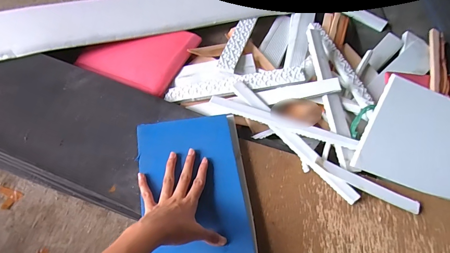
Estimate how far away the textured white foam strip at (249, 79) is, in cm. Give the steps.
Edges: (164, 97), (305, 73)
Physical size ≈ 27.3 cm
Size in the image = √((305 - 164)² + (97 - 73)²) = 143 px
Focal length ≈ 300 px
Distance = focal length · physical size / size in the image = 300 · 27.3 / 143 = 57.3 cm
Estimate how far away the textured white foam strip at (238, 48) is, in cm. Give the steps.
Edges: (248, 18), (224, 70)
Physical size ≈ 12.4 cm
Size in the image = √((248 - 224)² + (70 - 18)²) = 57 px
Distance = focal length · physical size / size in the image = 300 · 12.4 / 57 = 65.3 cm
